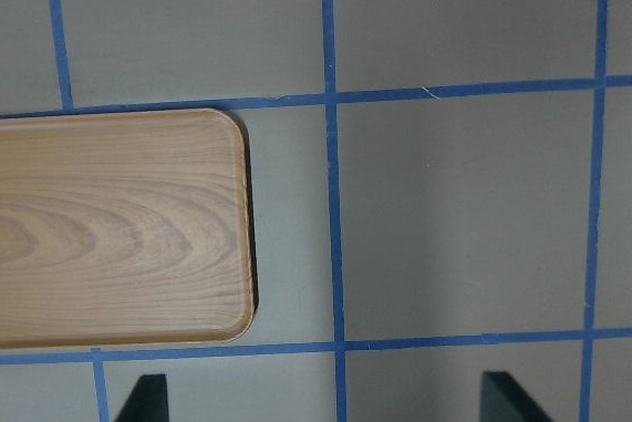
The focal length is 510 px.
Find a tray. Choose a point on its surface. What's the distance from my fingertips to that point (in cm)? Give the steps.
Where the fingertips would meet: at (320, 385), depth ≈ 16.0 cm
Tray: at (92, 229), depth ≈ 49.3 cm
Ahead = object depth − fingertip depth = 49.3 − 16.0 = 33.3 cm
Right of the fingertips ≈ -19.3 cm
Down from the fingertips ≈ -3.0 cm
Straight-line distance = √(ahead² + right² + down²) = √(33.3² + (-19.3)² + (-3.0)²) = 38.6 cm
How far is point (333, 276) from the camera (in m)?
0.498
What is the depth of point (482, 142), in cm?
47.4
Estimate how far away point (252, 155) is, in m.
0.480
